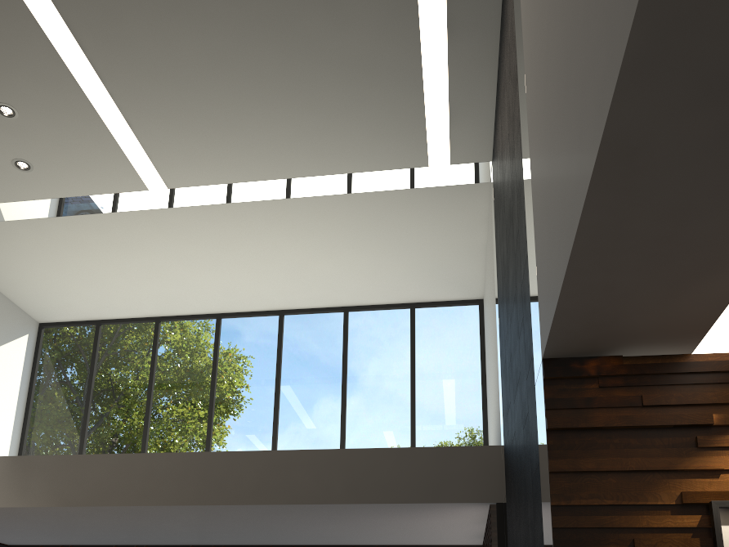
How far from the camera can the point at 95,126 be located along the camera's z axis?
6617 mm

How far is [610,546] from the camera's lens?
2.67 meters

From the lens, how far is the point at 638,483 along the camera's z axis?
279 centimetres

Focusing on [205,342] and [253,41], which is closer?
[253,41]

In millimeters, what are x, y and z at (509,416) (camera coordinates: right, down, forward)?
(1040, 1001, 4979)

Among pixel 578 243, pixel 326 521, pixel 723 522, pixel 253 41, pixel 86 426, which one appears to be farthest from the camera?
pixel 86 426

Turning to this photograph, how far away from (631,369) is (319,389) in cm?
618

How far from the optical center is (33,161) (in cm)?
702

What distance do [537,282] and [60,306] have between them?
7845 mm

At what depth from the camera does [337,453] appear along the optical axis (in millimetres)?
6030

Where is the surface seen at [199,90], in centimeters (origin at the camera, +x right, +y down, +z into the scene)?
(-136, -145, 626)

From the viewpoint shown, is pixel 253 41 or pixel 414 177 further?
pixel 414 177

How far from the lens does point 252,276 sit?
8777mm

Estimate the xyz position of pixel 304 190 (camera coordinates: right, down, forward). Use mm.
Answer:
(-596, -791, 7348)

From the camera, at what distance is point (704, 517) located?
2.68 meters

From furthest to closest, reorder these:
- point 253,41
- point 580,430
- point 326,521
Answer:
point 326,521 → point 253,41 → point 580,430

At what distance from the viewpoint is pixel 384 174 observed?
7140mm

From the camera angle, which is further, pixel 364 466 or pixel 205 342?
pixel 205 342

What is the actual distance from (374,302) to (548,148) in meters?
6.42

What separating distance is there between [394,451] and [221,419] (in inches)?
140

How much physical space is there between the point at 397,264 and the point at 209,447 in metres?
3.25

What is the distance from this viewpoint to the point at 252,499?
233 inches

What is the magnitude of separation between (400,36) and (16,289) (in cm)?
605
